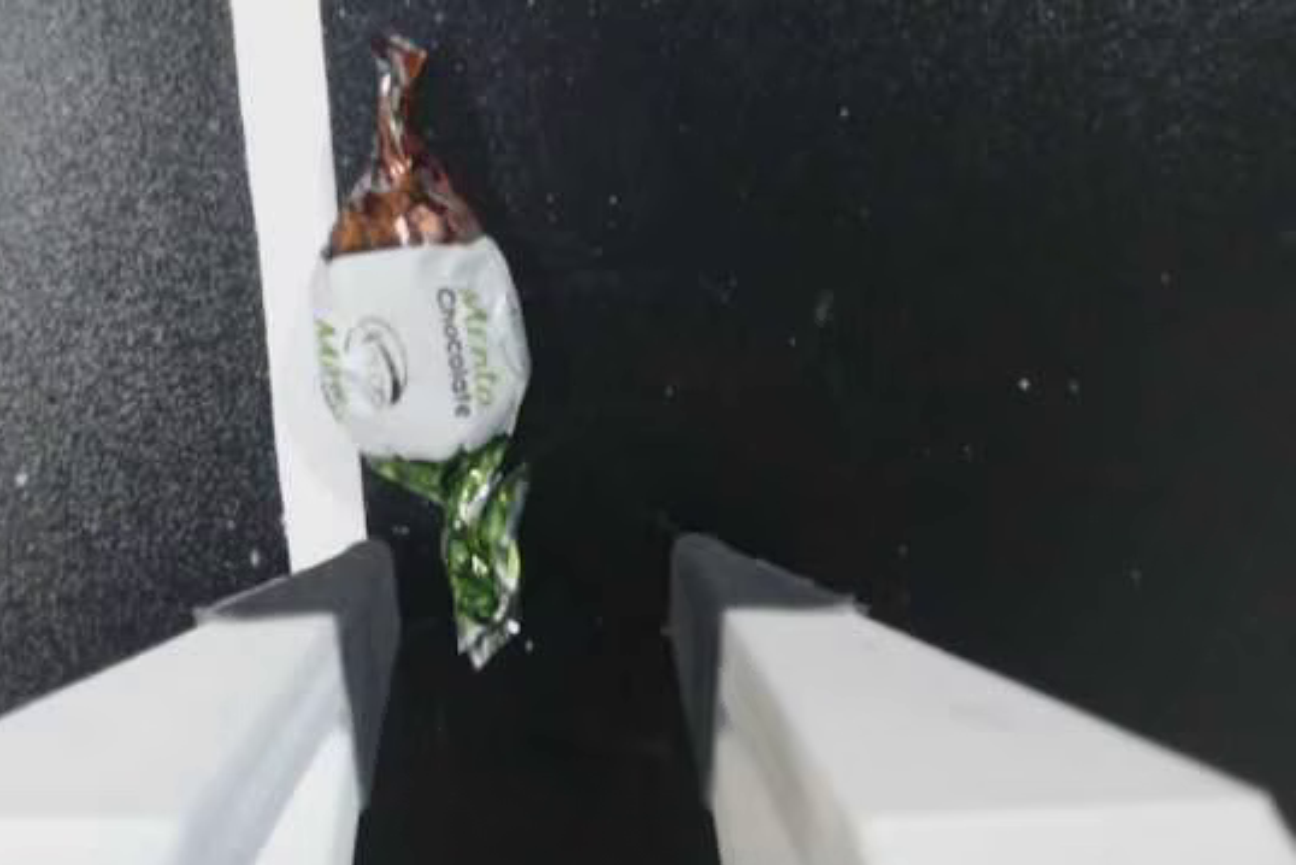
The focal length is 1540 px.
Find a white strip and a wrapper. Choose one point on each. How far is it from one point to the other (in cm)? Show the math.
White strip: pixel (280, 73), depth ≈ 15.6 cm
Wrapper: pixel (420, 331), depth ≈ 15.1 cm
Difference across the image ≈ 3.1 cm
Depth difference = 15.6 - 15.1 = 0.5 cm
Straight-line distance = √(difference across the image² + depth difference²) = √(3.1² + 0.5²) = 3.1 cm
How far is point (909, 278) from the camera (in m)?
0.161
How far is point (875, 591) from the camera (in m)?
0.168
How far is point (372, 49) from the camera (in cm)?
15.5
